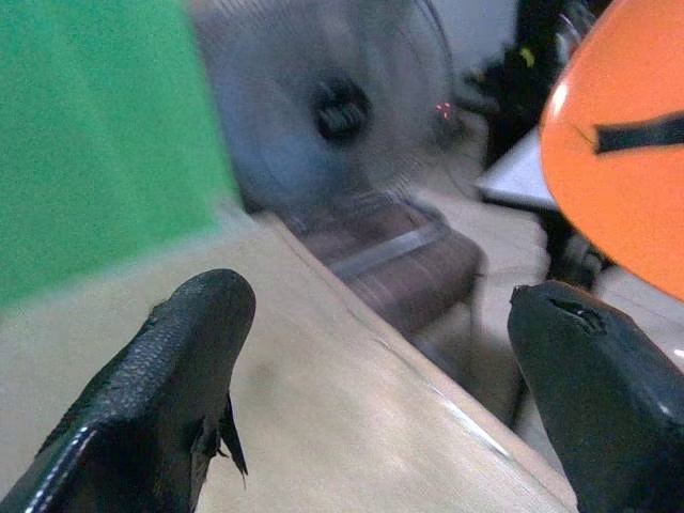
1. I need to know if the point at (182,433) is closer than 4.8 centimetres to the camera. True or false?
False.
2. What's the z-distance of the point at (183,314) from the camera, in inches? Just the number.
3.0
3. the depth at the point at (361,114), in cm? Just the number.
73.4
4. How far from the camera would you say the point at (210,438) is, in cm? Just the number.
7.8
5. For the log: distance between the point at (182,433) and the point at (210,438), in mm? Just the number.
13
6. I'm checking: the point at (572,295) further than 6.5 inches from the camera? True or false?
False.
